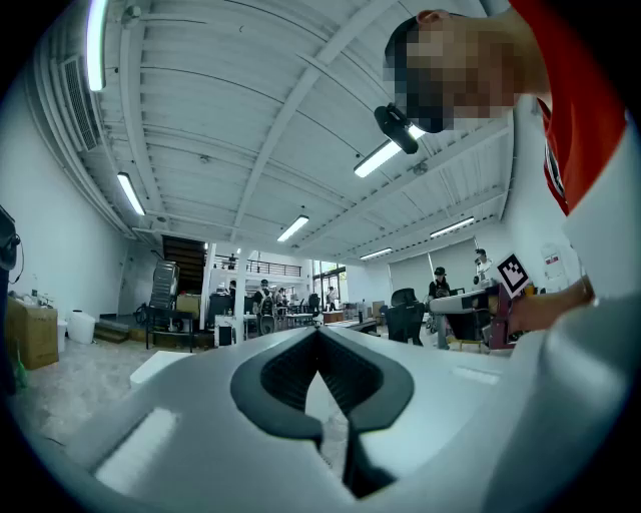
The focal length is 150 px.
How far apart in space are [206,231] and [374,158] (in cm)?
405.3

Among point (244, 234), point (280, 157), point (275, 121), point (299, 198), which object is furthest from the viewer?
point (244, 234)

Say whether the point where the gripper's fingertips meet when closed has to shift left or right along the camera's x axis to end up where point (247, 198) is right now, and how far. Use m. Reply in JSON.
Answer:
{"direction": "left", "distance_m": 1.171}

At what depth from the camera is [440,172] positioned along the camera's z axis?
1963mm

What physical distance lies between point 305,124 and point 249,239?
3.471m

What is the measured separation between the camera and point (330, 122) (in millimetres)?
1368

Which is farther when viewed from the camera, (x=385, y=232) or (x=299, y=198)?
(x=385, y=232)

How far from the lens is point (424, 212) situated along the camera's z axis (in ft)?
10.341

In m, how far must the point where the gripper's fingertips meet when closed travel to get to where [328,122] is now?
1.977

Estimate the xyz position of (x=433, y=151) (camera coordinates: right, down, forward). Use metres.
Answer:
(1.641, -1.479, 1.612)

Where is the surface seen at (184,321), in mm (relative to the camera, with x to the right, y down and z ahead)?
(-3320, 1653, 2839)

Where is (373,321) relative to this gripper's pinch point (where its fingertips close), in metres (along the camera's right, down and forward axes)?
(0.931, 1.101, 2.302)

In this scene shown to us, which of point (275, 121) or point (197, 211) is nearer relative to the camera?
point (275, 121)

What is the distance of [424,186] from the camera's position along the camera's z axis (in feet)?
7.649

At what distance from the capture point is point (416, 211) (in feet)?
10.255

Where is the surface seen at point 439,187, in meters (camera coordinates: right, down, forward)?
(2.306, -1.282, 2.309)

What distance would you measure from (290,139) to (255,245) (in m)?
3.214

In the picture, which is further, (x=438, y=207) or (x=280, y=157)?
(x=438, y=207)

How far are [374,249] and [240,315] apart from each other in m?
4.286

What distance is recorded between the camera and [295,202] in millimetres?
2763

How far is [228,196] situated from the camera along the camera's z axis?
239.7cm

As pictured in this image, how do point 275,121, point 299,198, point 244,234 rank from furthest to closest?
point 244,234 > point 299,198 > point 275,121

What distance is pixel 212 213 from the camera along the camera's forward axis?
280.5cm

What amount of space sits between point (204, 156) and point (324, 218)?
2.516 meters

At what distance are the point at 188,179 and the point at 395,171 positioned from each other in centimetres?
329.4

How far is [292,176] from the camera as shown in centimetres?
213.8

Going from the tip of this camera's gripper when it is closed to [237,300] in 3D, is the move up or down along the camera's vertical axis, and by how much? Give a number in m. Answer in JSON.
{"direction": "down", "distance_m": 1.105}
